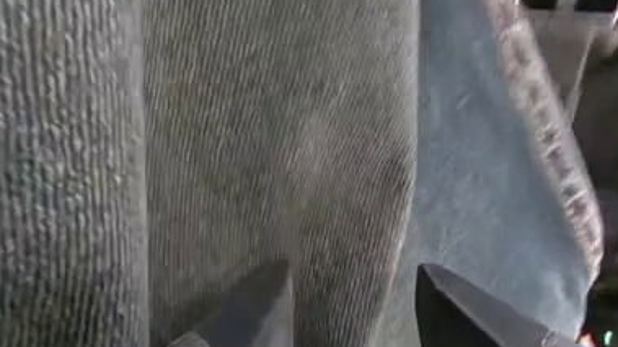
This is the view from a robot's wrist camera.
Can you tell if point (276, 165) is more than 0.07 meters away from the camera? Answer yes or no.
yes
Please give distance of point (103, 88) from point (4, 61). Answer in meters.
~0.013 meters
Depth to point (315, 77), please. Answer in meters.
~0.105 meters
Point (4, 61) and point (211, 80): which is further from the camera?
point (211, 80)
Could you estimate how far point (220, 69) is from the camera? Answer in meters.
~0.097 meters
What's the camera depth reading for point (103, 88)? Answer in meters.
~0.074 meters
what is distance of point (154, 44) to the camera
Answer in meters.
~0.091 meters
